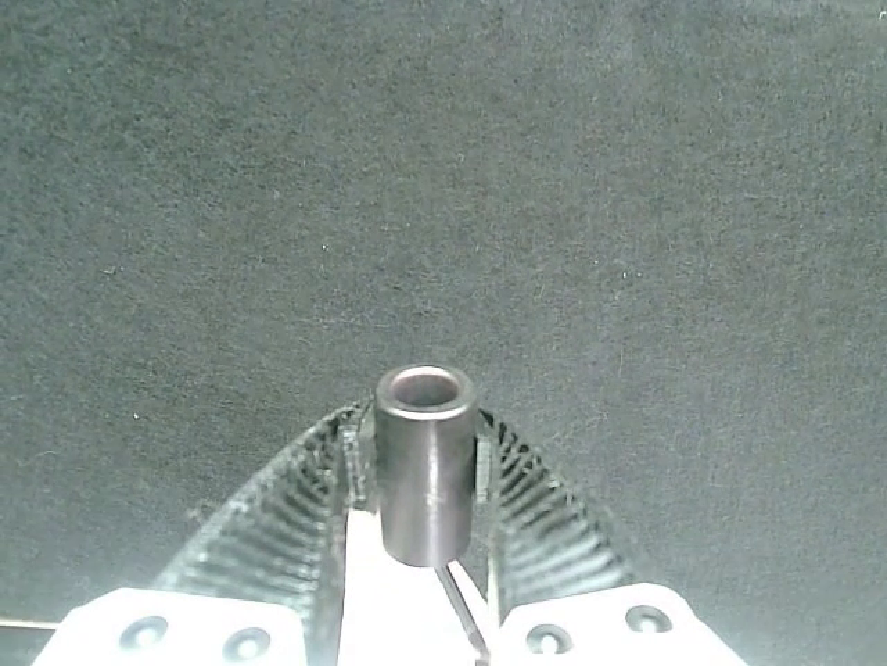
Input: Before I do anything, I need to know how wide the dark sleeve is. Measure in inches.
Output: 0.8
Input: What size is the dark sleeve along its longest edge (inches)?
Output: 1.6
